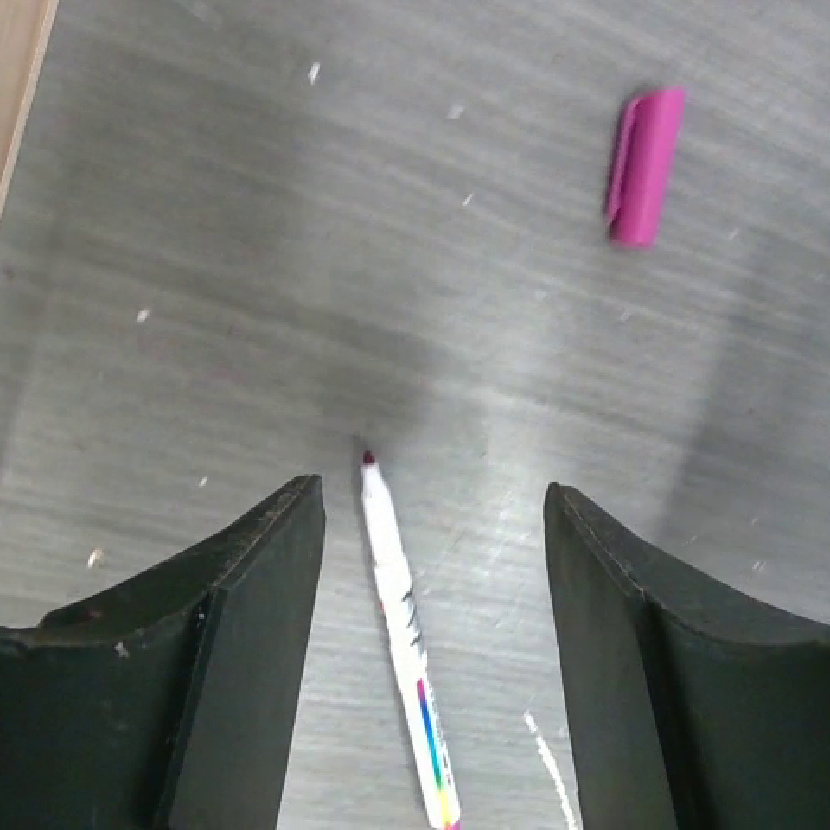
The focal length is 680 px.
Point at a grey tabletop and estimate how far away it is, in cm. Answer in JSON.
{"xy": [236, 260], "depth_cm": 17.0}
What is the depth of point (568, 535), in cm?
12.2
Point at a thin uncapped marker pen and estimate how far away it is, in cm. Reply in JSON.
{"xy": [403, 642], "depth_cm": 20.5}
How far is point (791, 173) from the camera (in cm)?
20.4
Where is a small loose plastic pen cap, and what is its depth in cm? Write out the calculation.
Pixel: (644, 165)
Endpoints: (624, 244), (656, 88)
Span in the image = √((656 − 624)² + (244 − 88)²) = 159 px
Physical span ≈ 4.1 cm
Distance from the camera = focal length × physical span ÷ span in the image = 680 × 4.1 ÷ 159 = 17.5 cm
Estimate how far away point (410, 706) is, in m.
0.21
